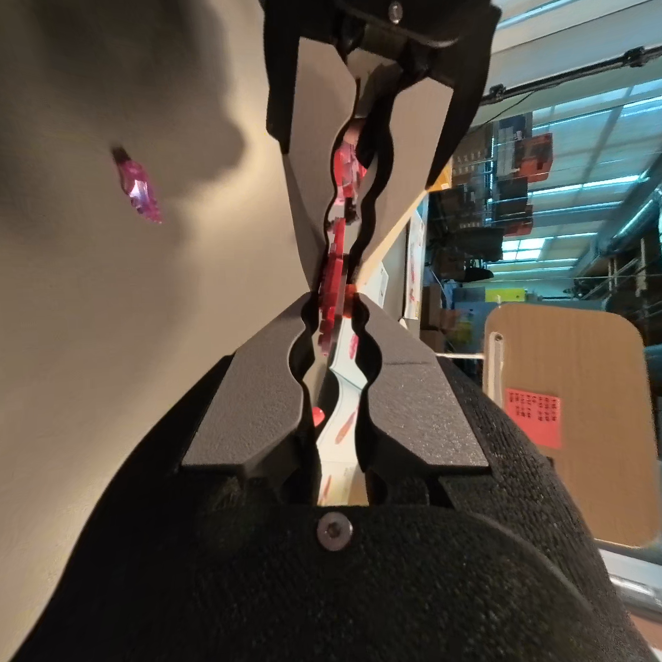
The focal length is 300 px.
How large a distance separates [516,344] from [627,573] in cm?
425.8

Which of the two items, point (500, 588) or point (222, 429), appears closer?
point (500, 588)

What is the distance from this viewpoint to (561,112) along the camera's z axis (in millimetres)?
3386

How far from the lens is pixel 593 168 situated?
13.715 ft

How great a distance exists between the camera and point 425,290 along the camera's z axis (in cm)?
319.4

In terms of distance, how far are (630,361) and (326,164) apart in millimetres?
598

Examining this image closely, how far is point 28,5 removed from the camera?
10.8cm

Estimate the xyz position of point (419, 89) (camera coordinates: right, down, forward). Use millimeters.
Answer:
(37, -101, 120)

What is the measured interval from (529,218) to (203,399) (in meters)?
5.804

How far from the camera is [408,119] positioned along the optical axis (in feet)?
0.405

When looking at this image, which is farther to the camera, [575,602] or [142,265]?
[142,265]

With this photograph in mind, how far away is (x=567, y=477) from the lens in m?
0.438

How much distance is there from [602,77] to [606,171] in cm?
224.4

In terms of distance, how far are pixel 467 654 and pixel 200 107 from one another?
0.234 m

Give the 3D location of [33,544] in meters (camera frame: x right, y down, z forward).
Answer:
(-0.112, 0.080, 0.118)

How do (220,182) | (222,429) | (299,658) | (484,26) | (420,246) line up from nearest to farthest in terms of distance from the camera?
(299,658) → (222,429) → (484,26) → (220,182) → (420,246)

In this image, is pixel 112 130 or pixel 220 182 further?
pixel 220 182

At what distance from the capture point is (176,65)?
0.515ft

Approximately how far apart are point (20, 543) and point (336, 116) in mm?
203

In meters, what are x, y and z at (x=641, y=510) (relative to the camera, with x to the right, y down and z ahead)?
(0.430, 0.246, 0.411)

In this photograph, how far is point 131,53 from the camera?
0.451 feet

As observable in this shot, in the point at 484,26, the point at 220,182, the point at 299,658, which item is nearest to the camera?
the point at 299,658

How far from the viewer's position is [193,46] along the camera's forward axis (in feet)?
0.540
